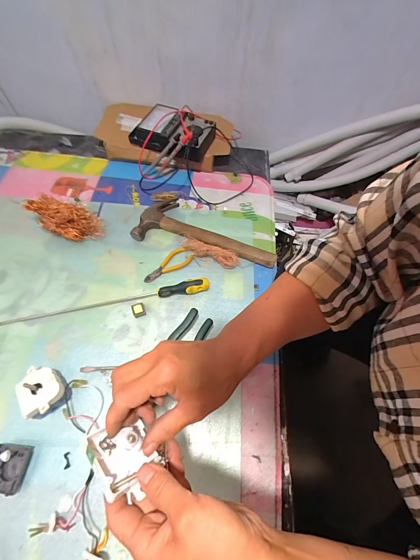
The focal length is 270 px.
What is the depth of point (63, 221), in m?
0.514
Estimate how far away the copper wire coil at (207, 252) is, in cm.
54.5
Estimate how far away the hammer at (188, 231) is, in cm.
57.6
